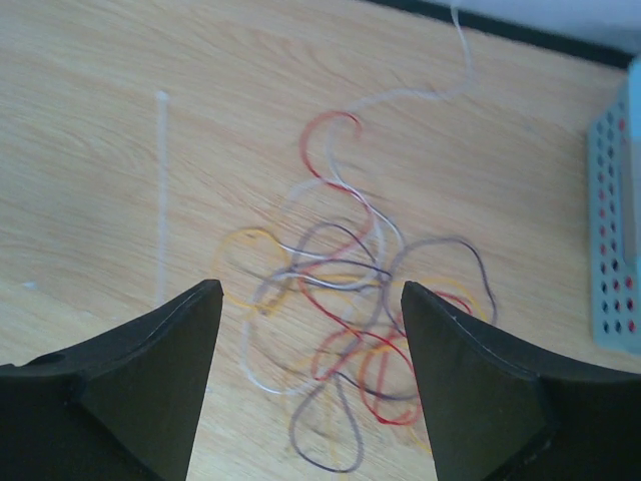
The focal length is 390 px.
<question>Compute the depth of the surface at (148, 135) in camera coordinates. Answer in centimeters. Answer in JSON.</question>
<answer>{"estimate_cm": 38.9}</answer>
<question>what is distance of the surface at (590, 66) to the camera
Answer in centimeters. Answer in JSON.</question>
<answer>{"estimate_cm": 35.8}</answer>
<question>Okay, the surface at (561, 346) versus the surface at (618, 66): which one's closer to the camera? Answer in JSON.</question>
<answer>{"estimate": "surface at (561, 346)"}</answer>
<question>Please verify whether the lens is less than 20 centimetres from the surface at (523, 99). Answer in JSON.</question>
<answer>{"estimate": false}</answer>
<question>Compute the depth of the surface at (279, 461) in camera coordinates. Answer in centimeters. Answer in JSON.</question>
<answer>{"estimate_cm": 31.3}</answer>
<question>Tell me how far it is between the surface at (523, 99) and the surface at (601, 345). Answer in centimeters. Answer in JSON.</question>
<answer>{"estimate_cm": 22.0}</answer>
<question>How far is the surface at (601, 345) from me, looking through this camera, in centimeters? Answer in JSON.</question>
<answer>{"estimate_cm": 29.8}</answer>
